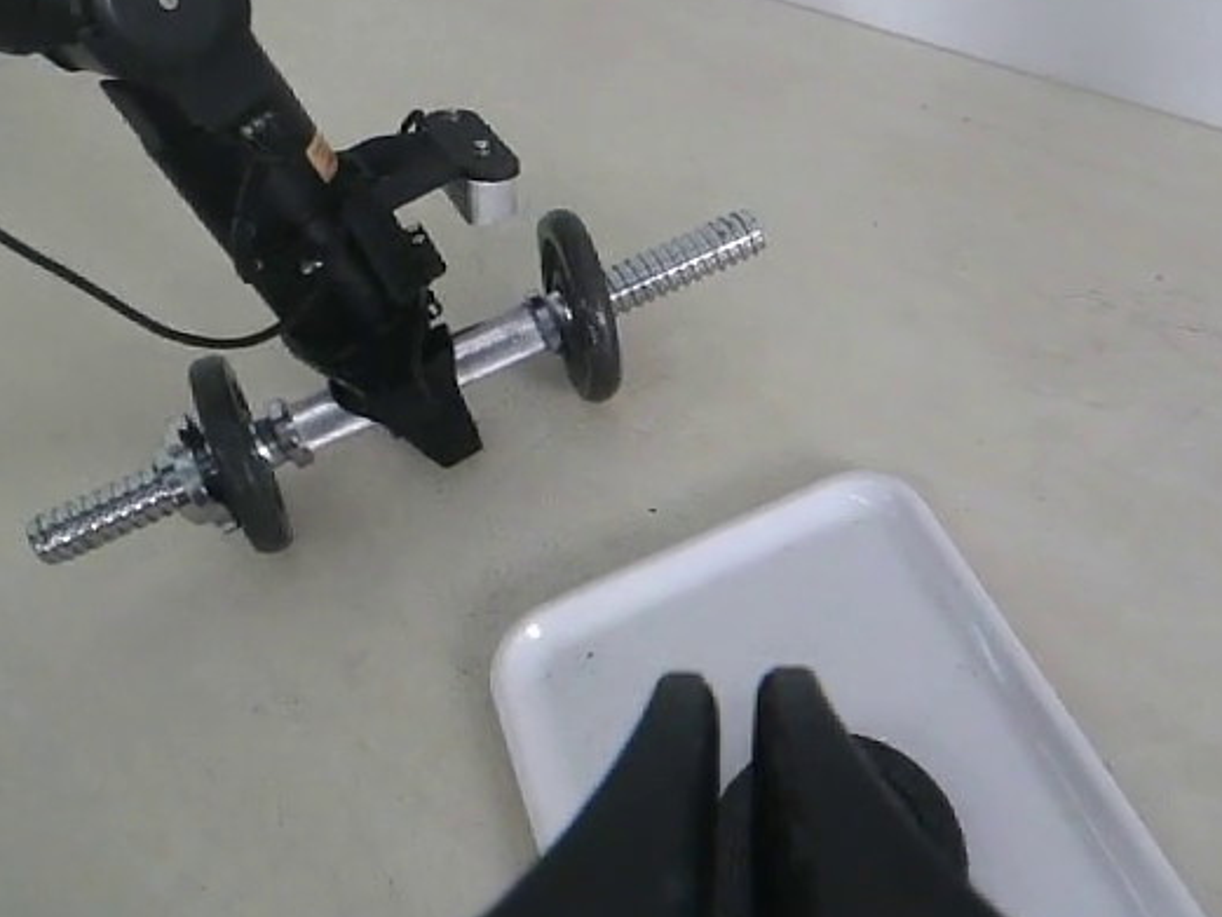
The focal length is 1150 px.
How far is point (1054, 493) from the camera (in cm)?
50.4
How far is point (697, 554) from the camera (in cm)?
50.3
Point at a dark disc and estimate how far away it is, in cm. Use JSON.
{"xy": [915, 789], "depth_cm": 41.8}
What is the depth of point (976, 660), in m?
0.46
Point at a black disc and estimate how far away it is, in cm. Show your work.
Position in the image: (566, 249)
Endpoints: (558, 212), (604, 399)
Apparent size = √((604 − 558)² + (399 − 212)²) = 193 px
True size ≈ 8.3 cm
Depth = focal length × true size ÷ apparent size = 1150 × 8.3 ÷ 193 = 49.5 cm
